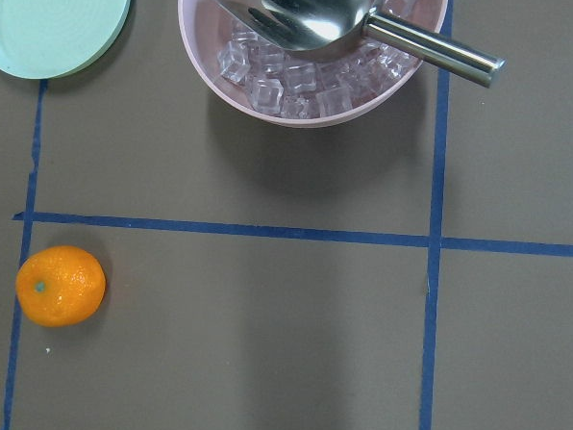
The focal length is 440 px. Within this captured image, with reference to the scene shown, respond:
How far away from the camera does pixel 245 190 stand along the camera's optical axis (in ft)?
1.389

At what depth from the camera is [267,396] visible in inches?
15.93

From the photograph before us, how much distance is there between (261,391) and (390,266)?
164 millimetres

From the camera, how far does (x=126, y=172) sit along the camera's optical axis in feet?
1.459

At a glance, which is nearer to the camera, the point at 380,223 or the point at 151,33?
the point at 380,223

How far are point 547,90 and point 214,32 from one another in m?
0.293

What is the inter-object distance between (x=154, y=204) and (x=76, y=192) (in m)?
0.086

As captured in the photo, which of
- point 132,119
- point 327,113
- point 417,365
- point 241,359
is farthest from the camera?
point 132,119

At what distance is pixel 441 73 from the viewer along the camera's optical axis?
403 mm

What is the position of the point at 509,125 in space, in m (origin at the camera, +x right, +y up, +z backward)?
(0.195, 0.078, -0.390)

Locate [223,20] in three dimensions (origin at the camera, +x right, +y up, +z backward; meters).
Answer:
(-0.054, 0.168, -0.386)

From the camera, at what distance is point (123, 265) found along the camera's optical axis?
43.7 centimetres

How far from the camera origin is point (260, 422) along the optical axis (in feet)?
1.325

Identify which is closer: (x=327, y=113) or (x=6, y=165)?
(x=327, y=113)

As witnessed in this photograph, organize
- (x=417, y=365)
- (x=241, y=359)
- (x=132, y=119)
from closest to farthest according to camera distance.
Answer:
(x=417, y=365)
(x=241, y=359)
(x=132, y=119)

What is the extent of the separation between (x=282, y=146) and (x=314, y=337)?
17.9 cm

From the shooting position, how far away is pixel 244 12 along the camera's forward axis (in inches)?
13.67

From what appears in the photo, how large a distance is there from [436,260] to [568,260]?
0.351 feet

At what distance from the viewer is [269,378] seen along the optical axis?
0.406 m

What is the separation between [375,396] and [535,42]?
1.123 feet

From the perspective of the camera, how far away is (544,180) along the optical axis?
38.2 cm

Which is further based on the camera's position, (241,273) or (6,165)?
(6,165)

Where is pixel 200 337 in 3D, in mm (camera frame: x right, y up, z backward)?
(-81, -115, -419)
